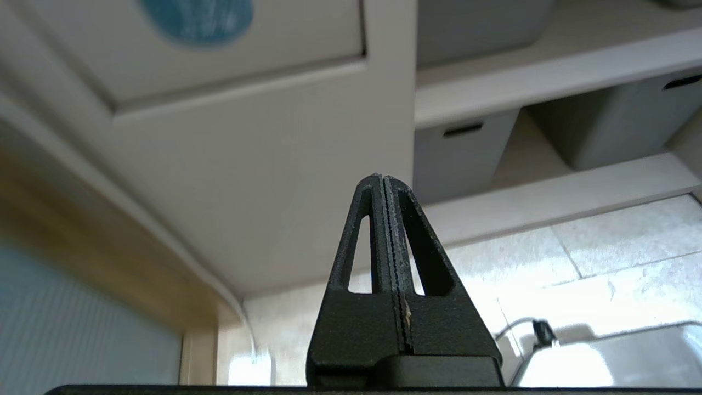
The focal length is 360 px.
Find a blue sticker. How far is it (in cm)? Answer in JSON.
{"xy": [201, 22], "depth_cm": 33.3}
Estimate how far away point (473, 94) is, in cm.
52.6
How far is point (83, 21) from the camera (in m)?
0.310
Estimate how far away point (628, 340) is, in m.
0.481
